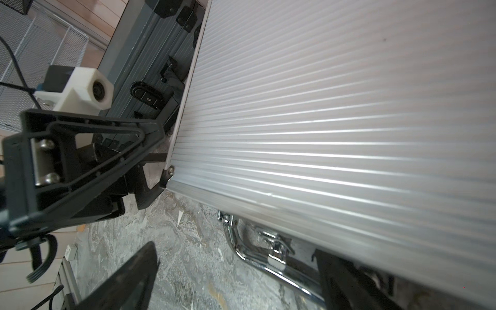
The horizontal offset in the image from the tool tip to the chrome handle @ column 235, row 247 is 0.3 centimeters left.
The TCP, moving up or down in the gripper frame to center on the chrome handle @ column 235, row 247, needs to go 5.7 centimeters down.
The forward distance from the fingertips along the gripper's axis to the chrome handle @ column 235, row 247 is 4.5 centimeters.
